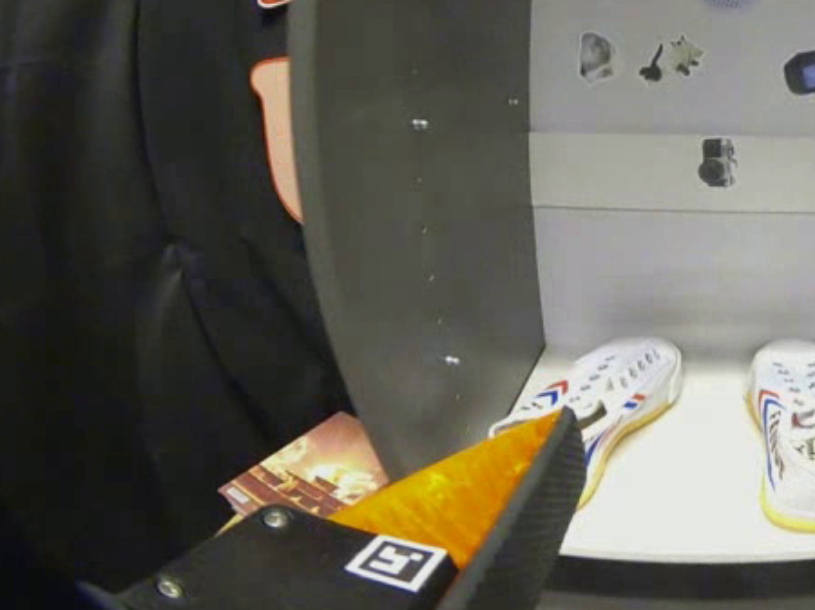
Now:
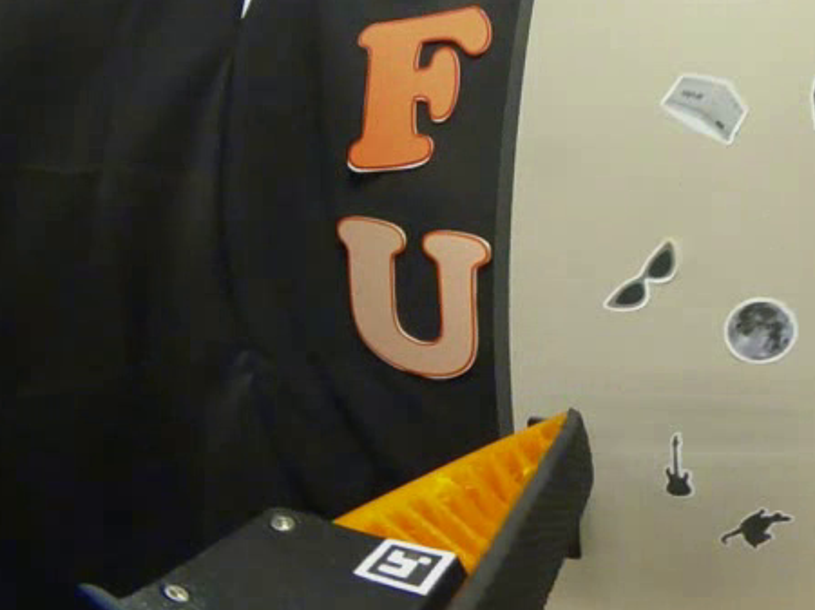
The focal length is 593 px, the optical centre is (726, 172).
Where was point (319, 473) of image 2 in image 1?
[263, 381]
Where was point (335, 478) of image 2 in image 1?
[281, 388]
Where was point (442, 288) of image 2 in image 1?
hidden
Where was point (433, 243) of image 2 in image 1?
hidden
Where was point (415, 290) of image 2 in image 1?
hidden
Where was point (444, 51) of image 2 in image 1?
out of view
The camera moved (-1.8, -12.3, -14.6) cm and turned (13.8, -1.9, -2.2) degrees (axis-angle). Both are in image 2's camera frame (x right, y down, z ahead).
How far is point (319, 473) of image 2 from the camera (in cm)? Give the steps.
Match in image 1: (263, 381)
Lens distortion: too large to triangulate
Depth ~ 80.9 cm
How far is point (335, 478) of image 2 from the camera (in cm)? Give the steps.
Match in image 1: (281, 388)
Lens distortion: too large to triangulate
Depth ~ 81.8 cm
